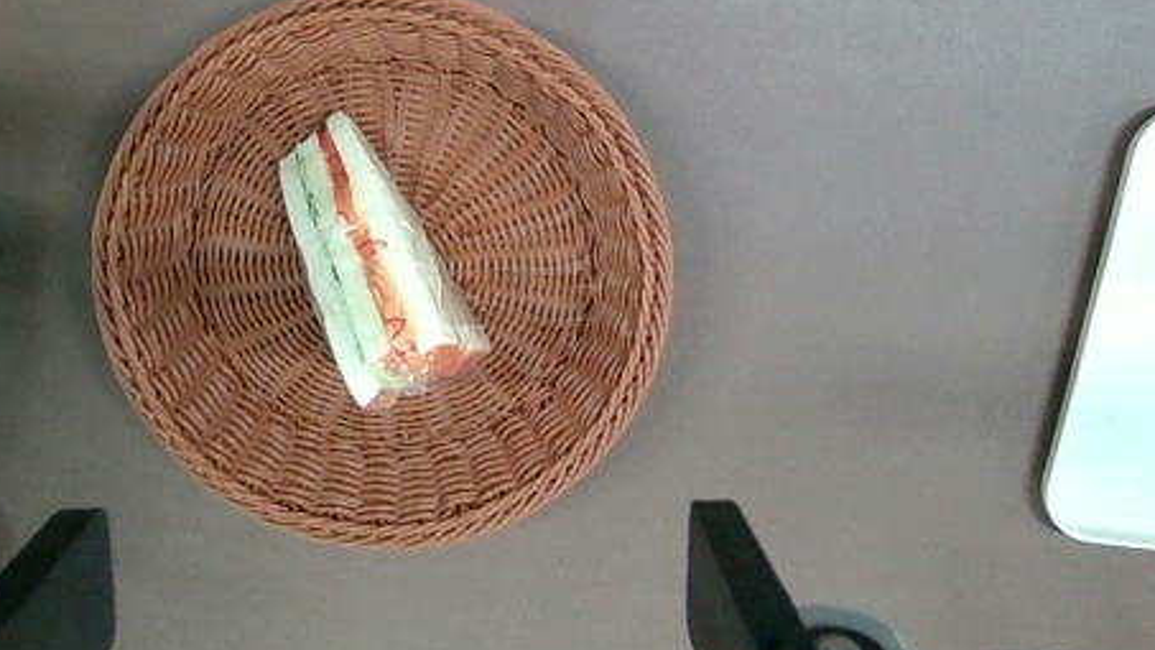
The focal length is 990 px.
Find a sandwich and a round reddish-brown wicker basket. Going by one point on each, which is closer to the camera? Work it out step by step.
Sandwich: at (378, 274), depth ≈ 45.4 cm
Round reddish-brown wicker basket: at (202, 146), depth ≈ 51.5 cm
Comparison: 45.4 < 51.5
Closer: sandwich
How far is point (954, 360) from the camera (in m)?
0.576
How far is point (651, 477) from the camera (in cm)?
58.1
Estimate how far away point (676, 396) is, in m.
0.574
